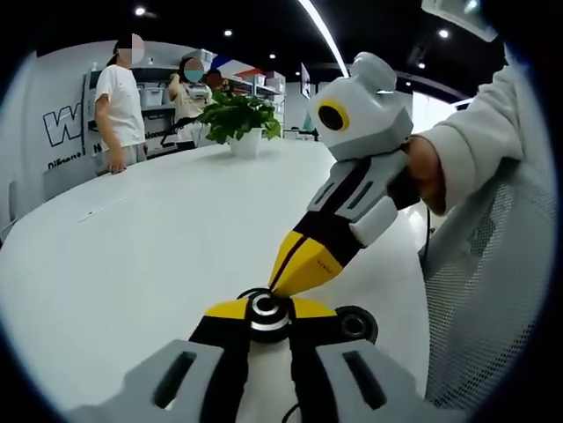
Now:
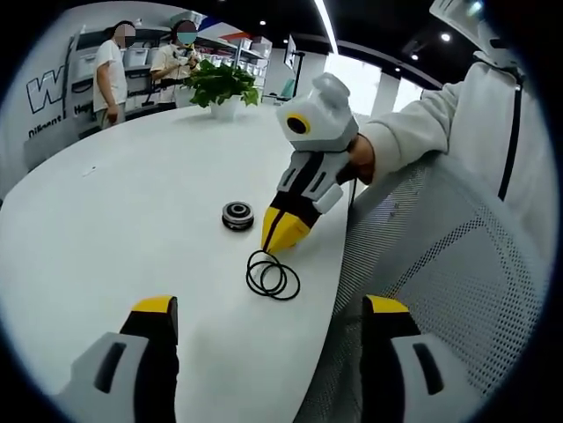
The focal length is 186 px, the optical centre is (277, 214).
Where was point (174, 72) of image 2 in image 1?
[190, 110]
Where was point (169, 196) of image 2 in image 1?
[165, 264]
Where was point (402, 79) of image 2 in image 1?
[414, 93]
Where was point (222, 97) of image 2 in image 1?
[240, 131]
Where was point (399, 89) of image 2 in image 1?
[413, 104]
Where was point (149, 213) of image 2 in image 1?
[134, 292]
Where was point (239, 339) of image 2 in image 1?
out of view
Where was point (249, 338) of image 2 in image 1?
out of view
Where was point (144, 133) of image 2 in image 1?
[156, 174]
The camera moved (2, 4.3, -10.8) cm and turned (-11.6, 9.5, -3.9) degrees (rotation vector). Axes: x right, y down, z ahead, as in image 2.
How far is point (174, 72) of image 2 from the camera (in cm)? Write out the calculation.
In image 1: (190, 110)
Lens distortion: too large to triangulate
Depth by eye: about 95.1 cm
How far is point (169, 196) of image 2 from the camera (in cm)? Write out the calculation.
In image 1: (165, 264)
Lens distortion: too large to triangulate
Depth by eye: about 27.0 cm
